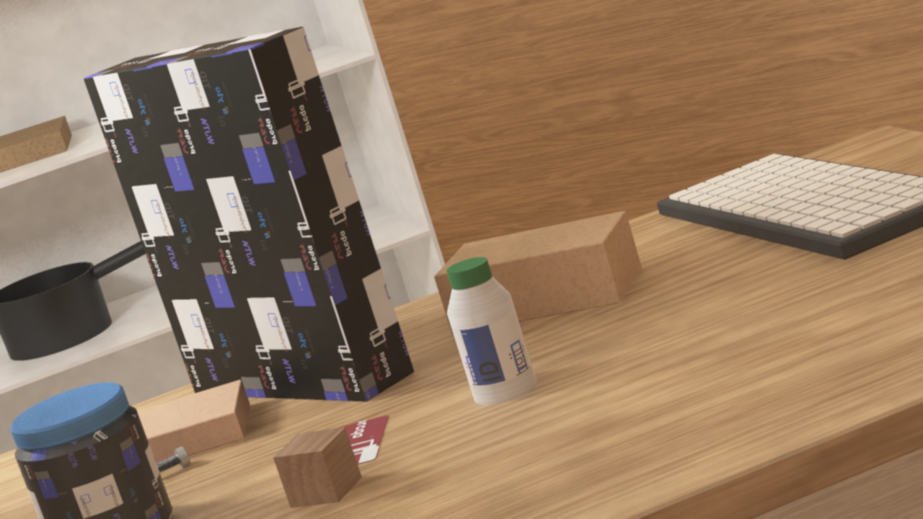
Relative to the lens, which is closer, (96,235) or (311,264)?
(311,264)

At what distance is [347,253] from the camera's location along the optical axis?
1386 millimetres

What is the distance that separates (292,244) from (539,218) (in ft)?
10.332

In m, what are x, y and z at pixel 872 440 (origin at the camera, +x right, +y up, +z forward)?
(0.241, -0.106, 1.086)

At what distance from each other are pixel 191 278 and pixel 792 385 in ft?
1.750

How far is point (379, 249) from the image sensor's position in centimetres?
281.8

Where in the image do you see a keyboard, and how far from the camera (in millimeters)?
(805, 204), 1492 millimeters

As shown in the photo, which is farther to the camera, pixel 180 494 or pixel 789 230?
pixel 789 230

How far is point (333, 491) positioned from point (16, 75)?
1868 mm

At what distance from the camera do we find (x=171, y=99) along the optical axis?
1.412 m

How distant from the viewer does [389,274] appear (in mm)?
3151

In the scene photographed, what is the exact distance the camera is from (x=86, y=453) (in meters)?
1.213

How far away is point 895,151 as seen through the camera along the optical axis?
5.347 feet

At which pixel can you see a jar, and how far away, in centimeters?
[89, 457], 121.4 centimeters

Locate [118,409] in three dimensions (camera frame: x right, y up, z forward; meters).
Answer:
(-0.229, -0.100, 1.234)

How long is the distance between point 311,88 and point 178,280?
0.229 m

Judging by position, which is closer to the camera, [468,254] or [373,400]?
[373,400]

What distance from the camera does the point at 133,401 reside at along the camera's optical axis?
10.021 feet

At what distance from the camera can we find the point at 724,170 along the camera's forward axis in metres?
4.252
